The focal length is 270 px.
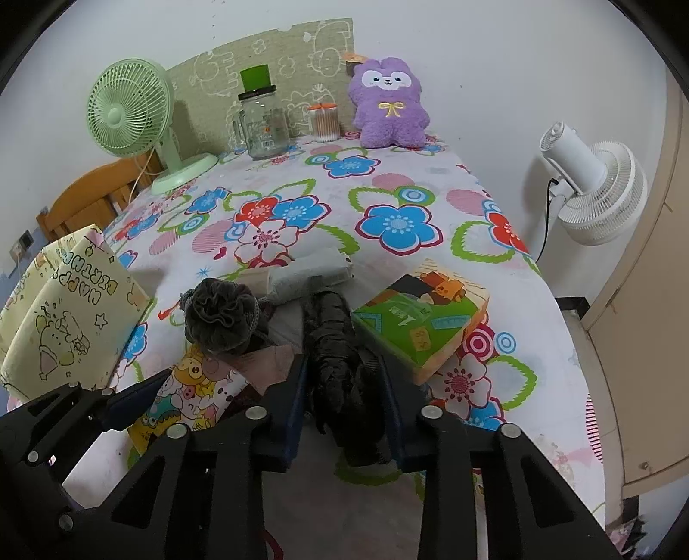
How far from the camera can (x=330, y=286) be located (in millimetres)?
193

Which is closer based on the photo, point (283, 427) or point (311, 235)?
point (283, 427)

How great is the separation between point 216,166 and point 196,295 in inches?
19.56

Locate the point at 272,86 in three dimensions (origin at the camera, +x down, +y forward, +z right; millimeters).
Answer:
(-371, 352, -124)

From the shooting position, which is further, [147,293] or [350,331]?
[147,293]

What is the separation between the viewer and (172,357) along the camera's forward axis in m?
0.168

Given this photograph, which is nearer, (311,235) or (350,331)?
(350,331)

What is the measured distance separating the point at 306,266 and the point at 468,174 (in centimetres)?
28.8

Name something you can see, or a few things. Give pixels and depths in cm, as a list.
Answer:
- long dark crumpled cloth roll (333, 340): 12.3 cm
- flowered cloth (400, 224): 24.4 cm
- green printed box (424, 323): 13.4 cm

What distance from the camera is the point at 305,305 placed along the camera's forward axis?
0.149 m

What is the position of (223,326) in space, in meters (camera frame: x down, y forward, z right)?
(0.016, 0.123, -0.059)

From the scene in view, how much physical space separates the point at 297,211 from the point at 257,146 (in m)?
0.253

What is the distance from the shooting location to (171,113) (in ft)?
1.071

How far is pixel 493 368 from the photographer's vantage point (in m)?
0.139

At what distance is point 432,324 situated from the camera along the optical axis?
0.436ft

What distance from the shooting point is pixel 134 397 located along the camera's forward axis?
0.098 meters

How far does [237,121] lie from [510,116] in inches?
25.89

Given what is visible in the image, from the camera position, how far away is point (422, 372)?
0.124 meters
